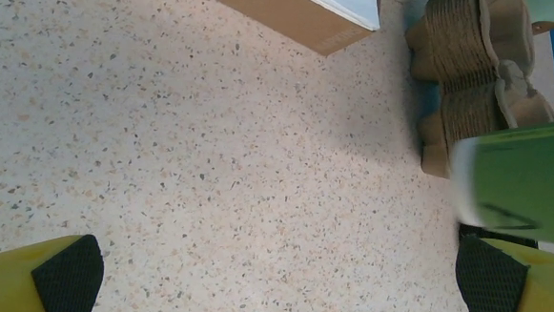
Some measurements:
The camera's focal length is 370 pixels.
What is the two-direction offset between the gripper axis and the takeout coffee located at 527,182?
To center the takeout coffee located at 527,182 on the tool axis, the gripper moves 136 mm right and 49 mm down.

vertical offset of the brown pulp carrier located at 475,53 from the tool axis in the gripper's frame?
The TCP, moving up or down in the tool frame to center on the brown pulp carrier located at 475,53, needs to go 30 mm down.

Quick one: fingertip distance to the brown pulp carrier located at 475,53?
It measures 333 mm.

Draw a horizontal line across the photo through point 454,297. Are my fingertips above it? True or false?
True.

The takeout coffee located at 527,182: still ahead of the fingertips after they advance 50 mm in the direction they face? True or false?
true

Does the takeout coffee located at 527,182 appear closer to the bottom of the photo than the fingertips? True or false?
False.

